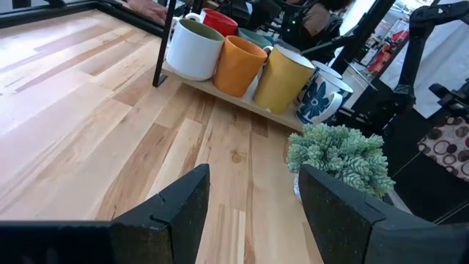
From the hand's current position, the wooden board near <286, 118> is to the right.
In the camera picture, the jaws need to travel toward the white mug near <196, 42> by going up.
To face the yellow mug near <289, 69> head-on, the hand should translate 88 millimetres right and 18 millimetres up.
In this image, the depth of the orange mug near <243, 57> is roughly 435 millimetres.
For the fingertips to be even with the wooden board near <286, 118>, the arm must advance 405 millimetres.
For the fingers to line up with the white mug near <196, 42>, the hand should shift 84 millimetres left.
The flowered mug near <323, 101> lies to the gripper's right.
Along the tool axis, the white mug near <196, 42> sits beyond the tool tip by 361 millimetres.
